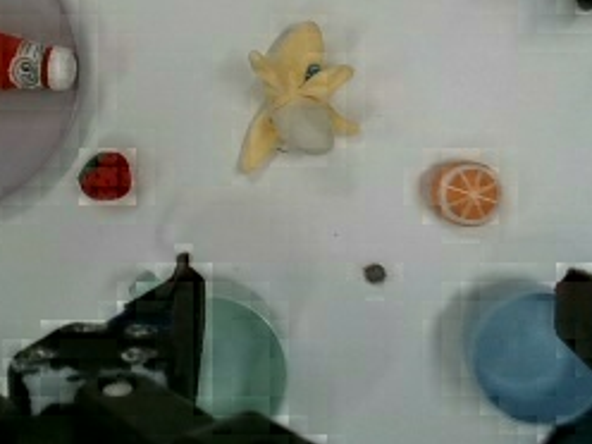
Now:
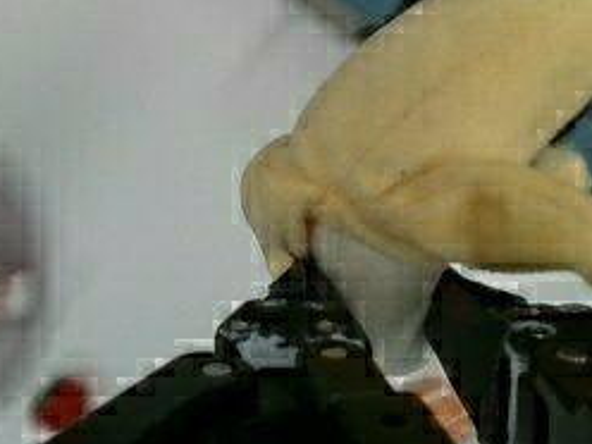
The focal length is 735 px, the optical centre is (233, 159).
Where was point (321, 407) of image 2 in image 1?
on the gripper
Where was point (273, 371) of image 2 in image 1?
on the gripper
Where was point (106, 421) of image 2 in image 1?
on the gripper
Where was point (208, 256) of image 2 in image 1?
out of view
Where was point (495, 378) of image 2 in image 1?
on the gripper
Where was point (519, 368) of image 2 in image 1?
on the gripper
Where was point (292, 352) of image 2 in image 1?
on the gripper
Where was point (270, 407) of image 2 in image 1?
on the gripper
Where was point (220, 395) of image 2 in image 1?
on the gripper
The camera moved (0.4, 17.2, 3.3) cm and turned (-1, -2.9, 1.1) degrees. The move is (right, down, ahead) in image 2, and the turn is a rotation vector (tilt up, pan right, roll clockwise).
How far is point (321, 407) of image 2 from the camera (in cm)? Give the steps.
Same point in image 1: it moves with the camera, so can't triangulate
Depth ≈ 9.2 cm
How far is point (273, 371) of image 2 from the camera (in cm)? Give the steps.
Same point in image 1: it moves with the camera, so can't triangulate
Depth ≈ 11.3 cm
